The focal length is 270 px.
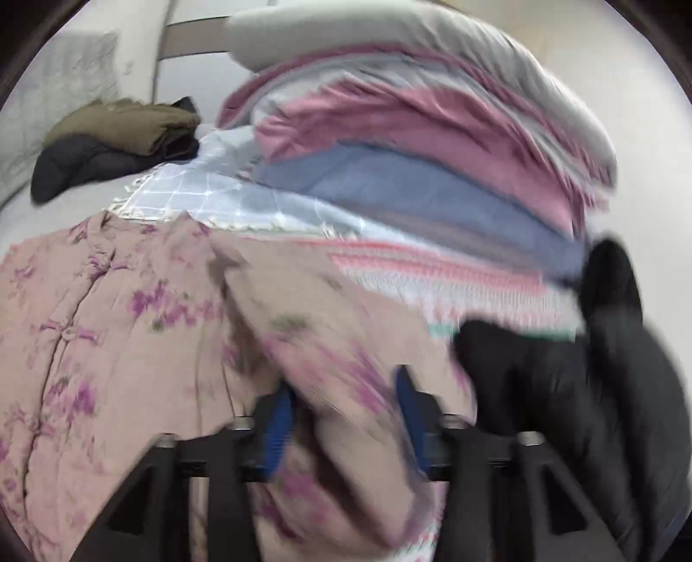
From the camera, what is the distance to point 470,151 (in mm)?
324

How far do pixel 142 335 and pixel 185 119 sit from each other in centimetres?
64.3

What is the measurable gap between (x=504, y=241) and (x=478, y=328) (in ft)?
0.826

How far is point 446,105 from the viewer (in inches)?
10.78

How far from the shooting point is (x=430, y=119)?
0.301 metres

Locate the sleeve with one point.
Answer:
(346, 346)

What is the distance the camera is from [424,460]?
0.068 metres

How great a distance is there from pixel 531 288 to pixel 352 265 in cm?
37.1

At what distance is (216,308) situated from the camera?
185mm

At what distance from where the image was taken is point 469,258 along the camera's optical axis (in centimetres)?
42.4

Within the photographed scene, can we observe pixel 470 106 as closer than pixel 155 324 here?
No

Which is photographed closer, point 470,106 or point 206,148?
point 470,106

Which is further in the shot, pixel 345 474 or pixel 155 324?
pixel 155 324

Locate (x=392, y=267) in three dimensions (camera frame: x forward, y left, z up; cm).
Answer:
(33.5, -5.7, 4.5)

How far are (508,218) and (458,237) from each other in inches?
4.12

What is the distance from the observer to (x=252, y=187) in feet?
1.206

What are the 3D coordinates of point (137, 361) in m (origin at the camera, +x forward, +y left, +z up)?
(0.133, 0.139, -0.039)

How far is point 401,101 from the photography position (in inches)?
11.20
